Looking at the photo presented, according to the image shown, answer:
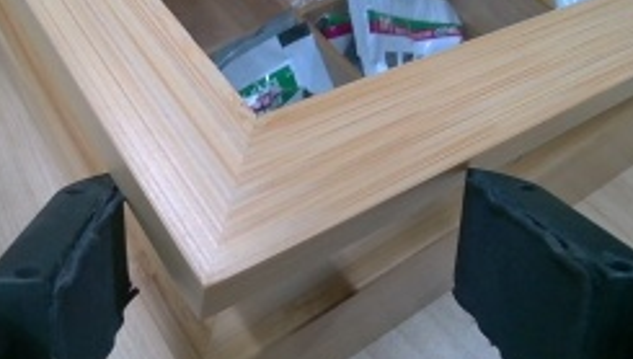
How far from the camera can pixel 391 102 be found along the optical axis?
104 mm

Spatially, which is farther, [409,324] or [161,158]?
[409,324]

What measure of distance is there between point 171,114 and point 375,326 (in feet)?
0.367

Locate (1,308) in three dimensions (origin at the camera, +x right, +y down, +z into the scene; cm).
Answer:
(-3.7, 1.5, 6.2)

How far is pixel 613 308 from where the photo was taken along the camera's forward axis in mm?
71

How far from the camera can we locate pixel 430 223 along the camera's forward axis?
5.00 inches

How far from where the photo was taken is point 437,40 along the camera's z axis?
199 millimetres

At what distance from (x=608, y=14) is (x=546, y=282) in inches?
4.02

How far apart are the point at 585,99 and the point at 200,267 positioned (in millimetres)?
85

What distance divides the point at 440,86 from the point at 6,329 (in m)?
0.085

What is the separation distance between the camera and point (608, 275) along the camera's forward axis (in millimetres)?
70

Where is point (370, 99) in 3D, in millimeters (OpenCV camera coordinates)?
(9, -14, 103)

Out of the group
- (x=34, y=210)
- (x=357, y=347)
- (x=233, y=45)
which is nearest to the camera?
(x=233, y=45)

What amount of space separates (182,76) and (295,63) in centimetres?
7.5

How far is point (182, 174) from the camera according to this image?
0.278ft

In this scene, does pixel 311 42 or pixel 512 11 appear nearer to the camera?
pixel 311 42

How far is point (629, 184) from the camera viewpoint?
247 mm

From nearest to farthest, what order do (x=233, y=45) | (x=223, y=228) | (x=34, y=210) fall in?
(x=223, y=228) < (x=233, y=45) < (x=34, y=210)

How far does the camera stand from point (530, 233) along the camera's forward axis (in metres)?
0.081

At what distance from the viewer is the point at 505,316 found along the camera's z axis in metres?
0.088

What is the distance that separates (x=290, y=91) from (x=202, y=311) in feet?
0.286

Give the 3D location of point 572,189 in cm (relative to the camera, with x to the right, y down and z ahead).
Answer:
(8.9, 0.4, 21.1)

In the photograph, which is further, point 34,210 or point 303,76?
point 34,210
